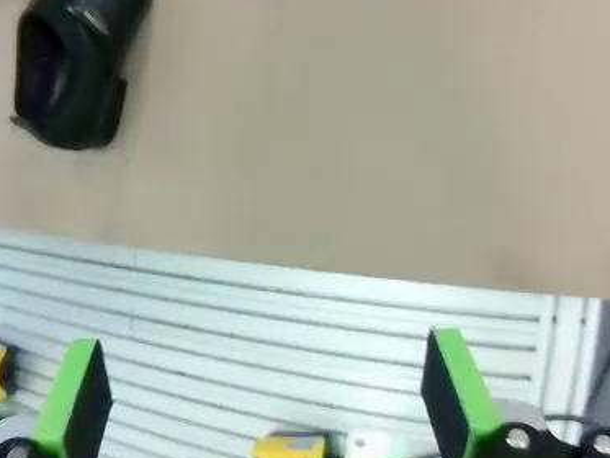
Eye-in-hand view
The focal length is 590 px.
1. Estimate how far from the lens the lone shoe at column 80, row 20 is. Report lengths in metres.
0.465 metres
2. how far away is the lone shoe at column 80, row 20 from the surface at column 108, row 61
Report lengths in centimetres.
4.6 centimetres
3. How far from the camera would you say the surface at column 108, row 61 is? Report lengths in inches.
19.5 inches
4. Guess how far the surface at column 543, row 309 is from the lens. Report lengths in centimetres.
55.1 centimetres
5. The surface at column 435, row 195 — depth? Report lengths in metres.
0.450 metres
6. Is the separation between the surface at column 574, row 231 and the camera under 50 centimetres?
Yes
